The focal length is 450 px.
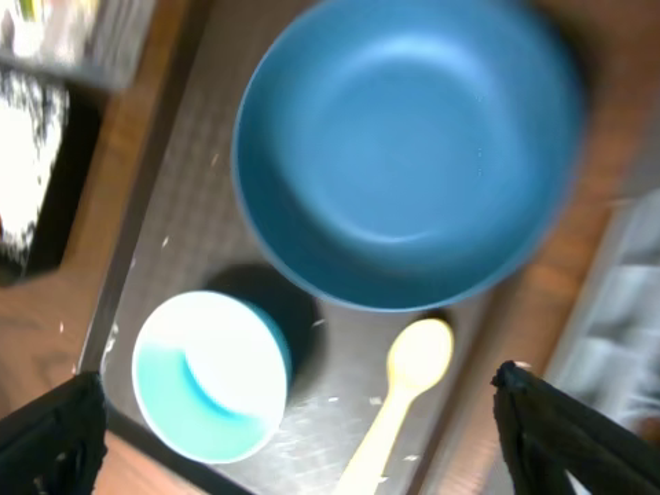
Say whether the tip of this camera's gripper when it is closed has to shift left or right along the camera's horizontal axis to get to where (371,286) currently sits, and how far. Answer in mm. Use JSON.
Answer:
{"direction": "right", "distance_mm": 36}

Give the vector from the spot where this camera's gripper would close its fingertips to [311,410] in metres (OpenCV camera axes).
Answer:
(-0.006, 0.088, 0.240)

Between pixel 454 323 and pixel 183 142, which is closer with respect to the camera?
pixel 454 323

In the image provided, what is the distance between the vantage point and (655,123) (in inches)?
11.07

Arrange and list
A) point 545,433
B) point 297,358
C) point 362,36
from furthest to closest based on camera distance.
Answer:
point 297,358 → point 362,36 → point 545,433

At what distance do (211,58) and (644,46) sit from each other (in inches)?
11.57

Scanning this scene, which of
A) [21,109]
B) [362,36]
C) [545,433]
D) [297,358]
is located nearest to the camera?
[545,433]

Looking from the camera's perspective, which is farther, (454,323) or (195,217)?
(195,217)

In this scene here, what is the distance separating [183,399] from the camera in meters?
0.33

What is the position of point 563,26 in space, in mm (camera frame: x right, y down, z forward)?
(146, -139, 292)

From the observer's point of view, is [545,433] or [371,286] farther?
[371,286]

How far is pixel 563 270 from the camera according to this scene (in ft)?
0.97

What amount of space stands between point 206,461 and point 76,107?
0.29 meters

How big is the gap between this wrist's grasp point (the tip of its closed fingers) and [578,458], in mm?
52

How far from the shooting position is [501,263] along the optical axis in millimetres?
261

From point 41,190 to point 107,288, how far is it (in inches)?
4.62

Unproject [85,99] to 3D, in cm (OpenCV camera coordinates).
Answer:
(-21.1, -12.8, 36.7)

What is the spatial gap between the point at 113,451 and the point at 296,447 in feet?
0.58

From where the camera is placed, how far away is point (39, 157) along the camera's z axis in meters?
0.40

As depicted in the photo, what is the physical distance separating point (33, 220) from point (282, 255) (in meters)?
0.27

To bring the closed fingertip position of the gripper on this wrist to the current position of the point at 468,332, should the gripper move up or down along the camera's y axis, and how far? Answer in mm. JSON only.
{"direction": "down", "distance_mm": 22}

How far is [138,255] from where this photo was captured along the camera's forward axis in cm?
37.1

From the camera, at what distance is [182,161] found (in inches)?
14.15

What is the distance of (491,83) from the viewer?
291 mm

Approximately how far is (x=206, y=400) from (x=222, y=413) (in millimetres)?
15

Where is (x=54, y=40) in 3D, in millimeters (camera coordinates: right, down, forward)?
(-202, -152, 307)

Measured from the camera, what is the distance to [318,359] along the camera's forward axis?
33.3 cm
